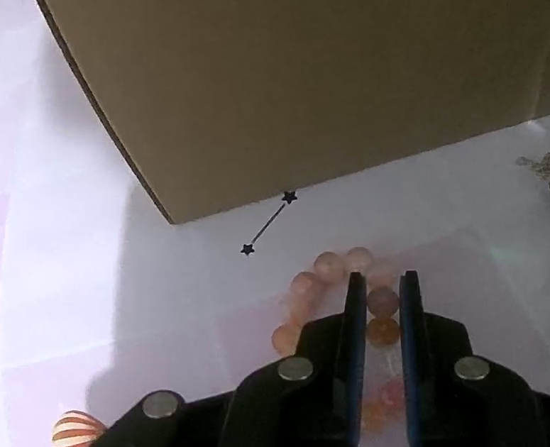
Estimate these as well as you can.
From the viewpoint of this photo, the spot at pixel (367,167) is 0.164 m away.
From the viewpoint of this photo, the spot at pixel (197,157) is 0.138 m away.
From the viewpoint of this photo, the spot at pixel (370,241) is 0.149 m away.
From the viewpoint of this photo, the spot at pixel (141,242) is 0.169 m away.
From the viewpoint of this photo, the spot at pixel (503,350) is 0.121 m away.
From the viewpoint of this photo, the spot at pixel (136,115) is 0.117 m away.
